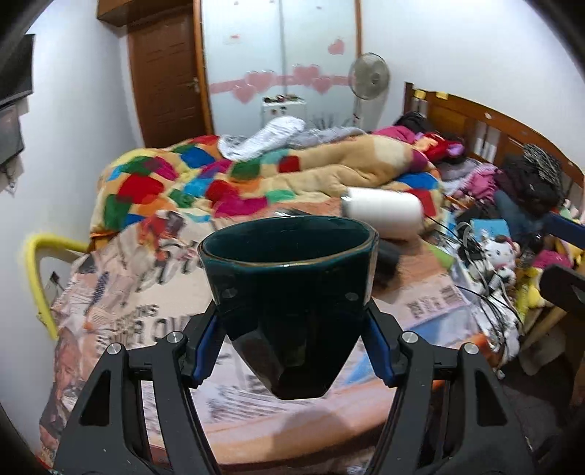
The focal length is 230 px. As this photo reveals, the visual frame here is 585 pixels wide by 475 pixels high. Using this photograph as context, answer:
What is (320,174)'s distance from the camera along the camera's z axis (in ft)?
2.23

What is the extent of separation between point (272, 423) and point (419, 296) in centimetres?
26.2

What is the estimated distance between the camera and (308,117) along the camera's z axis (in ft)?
6.41

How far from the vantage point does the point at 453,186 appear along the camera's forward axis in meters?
0.89

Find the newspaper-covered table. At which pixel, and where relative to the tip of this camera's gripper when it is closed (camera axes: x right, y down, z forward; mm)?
(153,292), offset (-231, 59, 182)

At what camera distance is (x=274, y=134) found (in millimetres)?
910

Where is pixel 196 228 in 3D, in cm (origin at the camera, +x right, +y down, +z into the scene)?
(-23.5, -1.9, 51.3)

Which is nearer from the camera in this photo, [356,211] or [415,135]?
[356,211]

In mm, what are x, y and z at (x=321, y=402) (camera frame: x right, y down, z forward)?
(31, 184, 197)

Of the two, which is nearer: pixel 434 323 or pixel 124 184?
pixel 434 323

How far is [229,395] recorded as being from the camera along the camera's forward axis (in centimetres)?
20.4

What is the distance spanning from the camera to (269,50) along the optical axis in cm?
147.1

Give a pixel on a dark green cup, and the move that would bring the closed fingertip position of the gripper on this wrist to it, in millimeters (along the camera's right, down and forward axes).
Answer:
(288, 292), offset (-1, -19, -68)

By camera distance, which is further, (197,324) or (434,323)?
(434,323)

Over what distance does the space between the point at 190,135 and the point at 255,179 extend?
2.13 metres

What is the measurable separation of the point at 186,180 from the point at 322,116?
169.4 cm

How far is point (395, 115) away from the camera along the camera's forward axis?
5.123ft

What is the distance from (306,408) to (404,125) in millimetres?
1540

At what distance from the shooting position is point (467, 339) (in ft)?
0.73
